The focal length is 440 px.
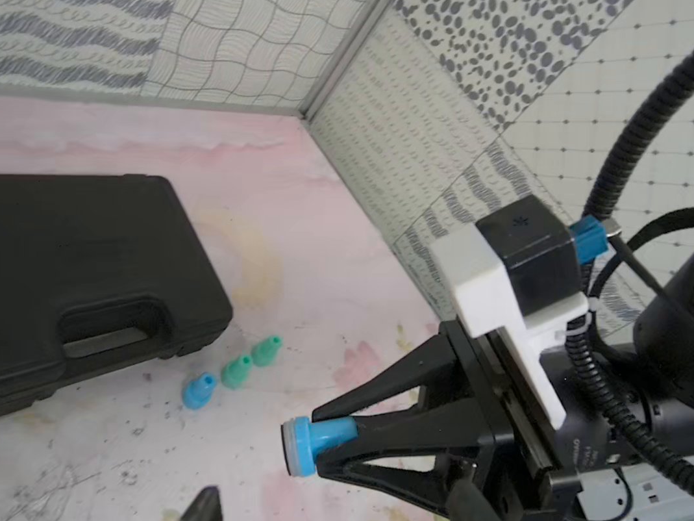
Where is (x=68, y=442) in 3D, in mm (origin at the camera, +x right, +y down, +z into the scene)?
(-230, 140, 355)

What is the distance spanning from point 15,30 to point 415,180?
2.163 ft

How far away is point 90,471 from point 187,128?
48.4 centimetres

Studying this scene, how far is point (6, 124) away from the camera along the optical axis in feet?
1.588

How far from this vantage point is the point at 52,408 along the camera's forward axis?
36.2 cm

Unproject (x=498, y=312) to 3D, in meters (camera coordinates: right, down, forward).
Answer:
(0.056, 0.018, 0.163)

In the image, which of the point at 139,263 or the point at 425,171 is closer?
the point at 139,263

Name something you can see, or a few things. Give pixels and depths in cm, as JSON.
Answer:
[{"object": "blue stamp", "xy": [317, 443], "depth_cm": 21.0}]

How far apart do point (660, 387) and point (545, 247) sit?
4.05 inches

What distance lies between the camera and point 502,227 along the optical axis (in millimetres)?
169

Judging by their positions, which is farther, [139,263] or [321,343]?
[321,343]

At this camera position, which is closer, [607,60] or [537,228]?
[537,228]

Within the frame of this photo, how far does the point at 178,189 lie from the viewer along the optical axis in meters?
0.594

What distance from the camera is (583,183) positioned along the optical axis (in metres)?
0.711

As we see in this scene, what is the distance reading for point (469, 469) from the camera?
203mm

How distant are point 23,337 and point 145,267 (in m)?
0.117

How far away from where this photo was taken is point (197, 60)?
27.45 inches

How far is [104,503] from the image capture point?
0.348 metres
